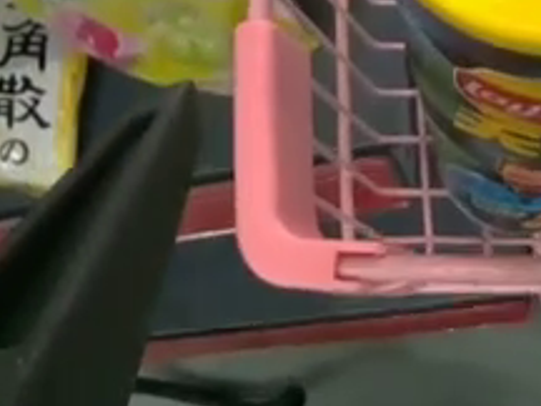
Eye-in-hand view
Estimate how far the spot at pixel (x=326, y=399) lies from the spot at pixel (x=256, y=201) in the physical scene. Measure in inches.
Straight line: 31.7 in.
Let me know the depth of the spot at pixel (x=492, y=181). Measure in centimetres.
The spot at pixel (x=492, y=181) sits about 22.9 cm away.
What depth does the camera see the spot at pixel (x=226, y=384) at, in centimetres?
Maybe 103.2 cm.
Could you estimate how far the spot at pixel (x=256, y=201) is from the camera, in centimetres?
Looks like 22.5 cm.
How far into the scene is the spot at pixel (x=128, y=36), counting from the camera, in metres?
Roughly 0.458 m.
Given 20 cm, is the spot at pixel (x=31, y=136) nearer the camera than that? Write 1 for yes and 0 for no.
0
